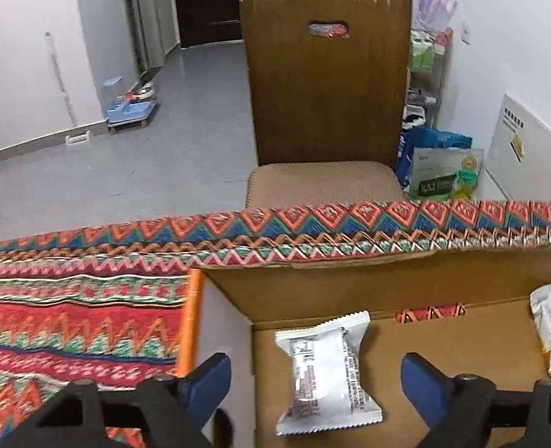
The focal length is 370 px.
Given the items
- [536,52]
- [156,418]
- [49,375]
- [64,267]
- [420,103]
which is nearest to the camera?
[156,418]

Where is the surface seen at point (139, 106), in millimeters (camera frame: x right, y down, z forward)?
(-939, -815, 2341)

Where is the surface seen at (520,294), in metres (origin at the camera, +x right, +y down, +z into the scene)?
(0.198, 0.053, 0.250)

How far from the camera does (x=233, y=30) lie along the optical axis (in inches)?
154.94

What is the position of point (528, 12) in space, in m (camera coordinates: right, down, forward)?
(0.779, -0.729, 0.848)

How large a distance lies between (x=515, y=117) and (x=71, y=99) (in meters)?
2.52

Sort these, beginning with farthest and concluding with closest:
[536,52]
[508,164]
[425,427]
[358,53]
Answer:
[508,164]
[536,52]
[358,53]
[425,427]

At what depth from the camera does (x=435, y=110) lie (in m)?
1.68

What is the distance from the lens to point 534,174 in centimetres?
95.0

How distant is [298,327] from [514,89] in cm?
123.4

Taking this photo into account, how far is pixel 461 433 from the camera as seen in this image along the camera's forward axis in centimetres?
6.2

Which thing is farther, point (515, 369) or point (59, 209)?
point (59, 209)

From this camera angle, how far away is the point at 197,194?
1702 mm

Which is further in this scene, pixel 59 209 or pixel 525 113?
pixel 59 209

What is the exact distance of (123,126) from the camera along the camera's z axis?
236.6cm

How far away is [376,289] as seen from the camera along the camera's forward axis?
0.24 meters

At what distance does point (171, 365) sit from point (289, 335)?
90 mm

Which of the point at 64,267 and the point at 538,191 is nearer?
the point at 64,267

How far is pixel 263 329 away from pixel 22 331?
8.98 inches

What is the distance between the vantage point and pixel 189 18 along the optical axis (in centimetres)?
378.6

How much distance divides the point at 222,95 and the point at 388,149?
1.98 metres

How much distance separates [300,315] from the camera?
251mm

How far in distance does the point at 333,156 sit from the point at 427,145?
693 millimetres
